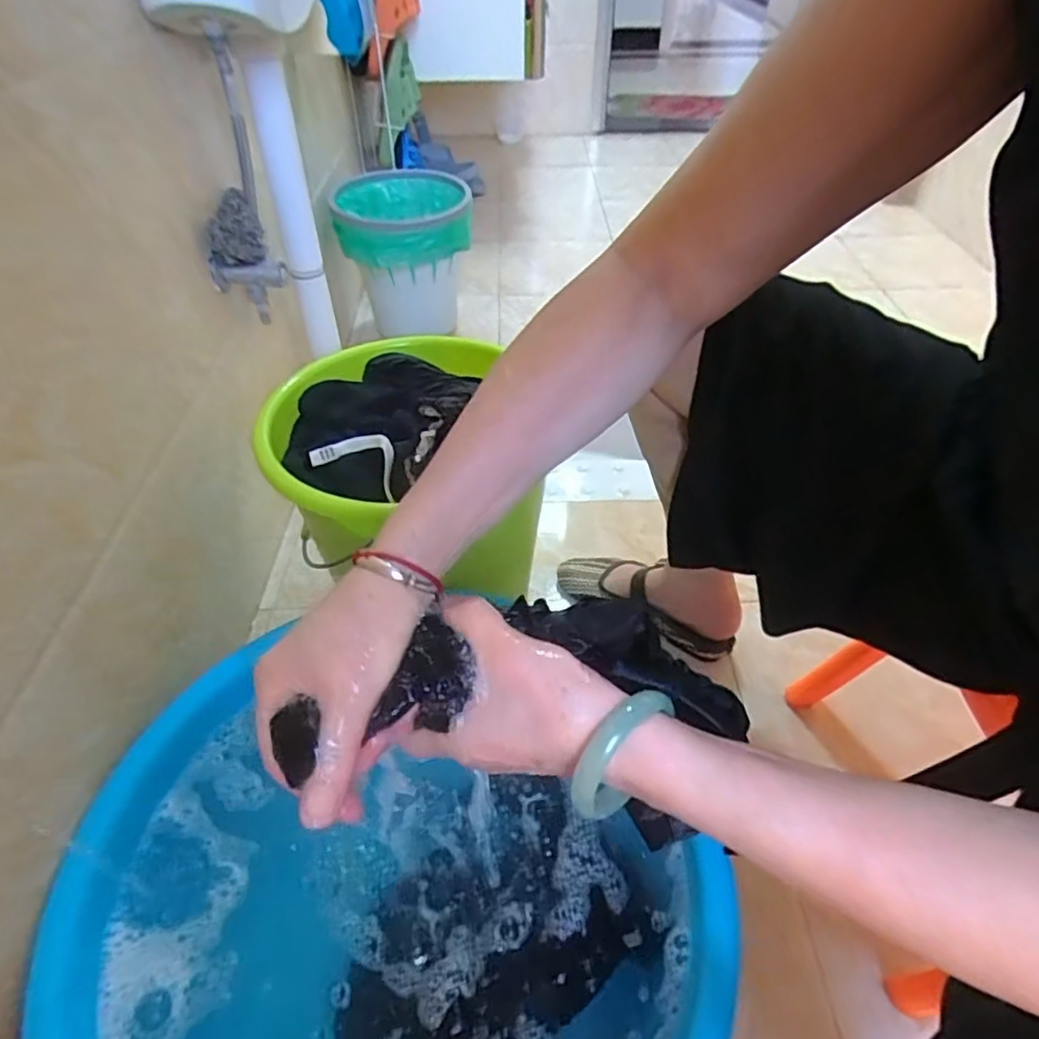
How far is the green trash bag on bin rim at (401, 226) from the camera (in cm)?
123.4
